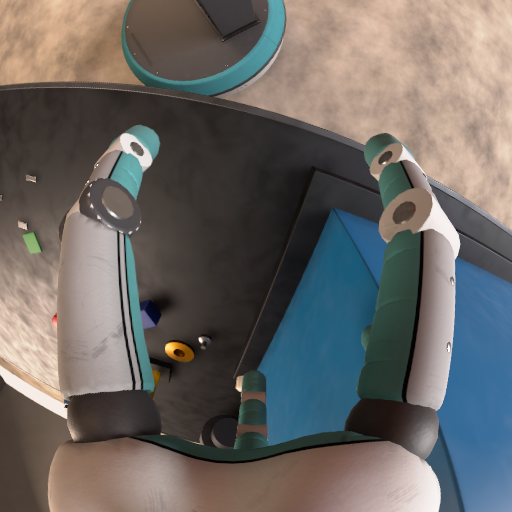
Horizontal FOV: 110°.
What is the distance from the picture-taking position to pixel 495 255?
1.169ft

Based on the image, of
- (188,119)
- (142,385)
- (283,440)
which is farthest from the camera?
(188,119)

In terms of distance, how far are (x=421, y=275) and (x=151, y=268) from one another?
0.46 meters

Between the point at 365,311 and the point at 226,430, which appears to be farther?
the point at 226,430

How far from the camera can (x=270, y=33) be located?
637 mm

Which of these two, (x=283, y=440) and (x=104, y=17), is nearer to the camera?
(x=283, y=440)

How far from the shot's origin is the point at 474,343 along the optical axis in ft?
0.50

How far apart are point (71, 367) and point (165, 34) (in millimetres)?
993

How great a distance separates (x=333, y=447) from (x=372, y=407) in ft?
0.04

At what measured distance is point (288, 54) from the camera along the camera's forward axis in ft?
2.79

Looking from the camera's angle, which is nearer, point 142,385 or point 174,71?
point 142,385

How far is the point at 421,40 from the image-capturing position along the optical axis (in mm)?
733

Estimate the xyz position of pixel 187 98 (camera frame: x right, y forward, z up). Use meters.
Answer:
(-0.093, 0.310, 0.214)

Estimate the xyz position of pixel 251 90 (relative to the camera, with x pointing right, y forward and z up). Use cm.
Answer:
(-1.8, 94.0, 67.4)

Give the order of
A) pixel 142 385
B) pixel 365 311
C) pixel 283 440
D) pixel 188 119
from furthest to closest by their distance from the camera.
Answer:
pixel 188 119
pixel 283 440
pixel 365 311
pixel 142 385

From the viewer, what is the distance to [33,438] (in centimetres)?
248.6

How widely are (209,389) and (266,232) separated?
0.47m

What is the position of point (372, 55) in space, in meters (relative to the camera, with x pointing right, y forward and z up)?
(0.487, 0.814, 0.837)

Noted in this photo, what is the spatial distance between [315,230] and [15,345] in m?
1.12

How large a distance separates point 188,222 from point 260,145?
0.530ft

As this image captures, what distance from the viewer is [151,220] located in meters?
0.41

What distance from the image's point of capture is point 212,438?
59.5 cm

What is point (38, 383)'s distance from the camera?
2.52m
